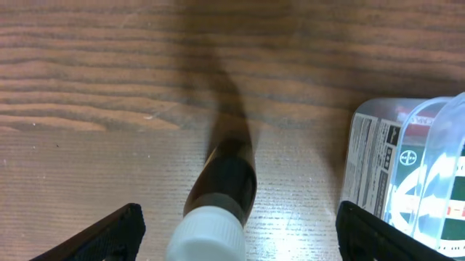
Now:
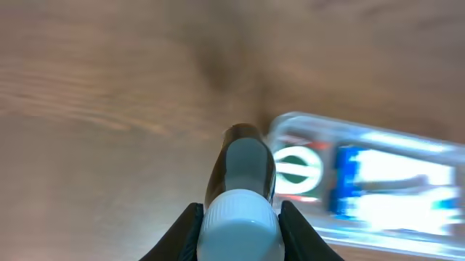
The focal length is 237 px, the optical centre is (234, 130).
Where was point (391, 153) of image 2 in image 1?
out of view
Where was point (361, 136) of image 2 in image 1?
out of view
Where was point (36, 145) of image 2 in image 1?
out of view
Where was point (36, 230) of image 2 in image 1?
out of view
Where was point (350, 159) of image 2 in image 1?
out of view
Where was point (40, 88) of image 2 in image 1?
out of view
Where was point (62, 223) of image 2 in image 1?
out of view
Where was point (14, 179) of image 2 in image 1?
out of view
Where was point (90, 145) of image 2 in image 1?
[56, 161]
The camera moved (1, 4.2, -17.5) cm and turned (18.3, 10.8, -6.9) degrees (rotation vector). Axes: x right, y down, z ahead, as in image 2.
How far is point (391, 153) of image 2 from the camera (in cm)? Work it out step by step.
Match in image 1: out of view, so can't triangulate
Estimated depth ≈ 38.3 cm
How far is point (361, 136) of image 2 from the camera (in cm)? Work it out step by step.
Match in image 1: out of view, so can't triangulate
Estimated depth ≈ 38.0 cm
